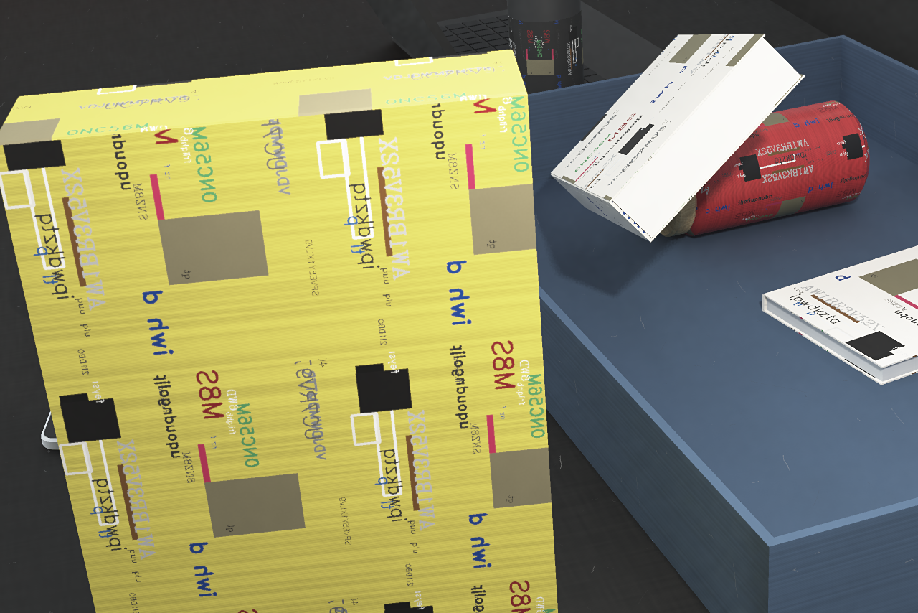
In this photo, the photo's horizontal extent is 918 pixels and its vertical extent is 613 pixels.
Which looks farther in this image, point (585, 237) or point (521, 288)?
point (585, 237)

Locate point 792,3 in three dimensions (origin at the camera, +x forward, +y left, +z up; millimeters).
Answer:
(1996, -427, 388)

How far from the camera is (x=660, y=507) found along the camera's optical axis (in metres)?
0.79

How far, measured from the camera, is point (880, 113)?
124.9cm

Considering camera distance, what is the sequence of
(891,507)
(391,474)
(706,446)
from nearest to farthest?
1. (391,474)
2. (891,507)
3. (706,446)

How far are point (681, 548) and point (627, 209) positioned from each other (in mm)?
239

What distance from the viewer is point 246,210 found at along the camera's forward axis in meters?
0.56

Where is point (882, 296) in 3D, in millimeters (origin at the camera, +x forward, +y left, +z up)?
(996, -270, 6)

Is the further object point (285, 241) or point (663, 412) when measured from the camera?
point (663, 412)

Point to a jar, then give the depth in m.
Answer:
(782, 171), 1.099 m

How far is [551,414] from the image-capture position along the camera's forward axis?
0.93 m

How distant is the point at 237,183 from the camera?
1.819ft

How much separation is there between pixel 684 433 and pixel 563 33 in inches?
18.38

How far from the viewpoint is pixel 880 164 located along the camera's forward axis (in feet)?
4.01

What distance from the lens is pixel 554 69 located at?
49.80 inches

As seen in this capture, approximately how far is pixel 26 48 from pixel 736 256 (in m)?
0.93

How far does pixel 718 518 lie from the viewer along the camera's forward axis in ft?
2.35

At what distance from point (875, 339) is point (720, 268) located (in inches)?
6.22
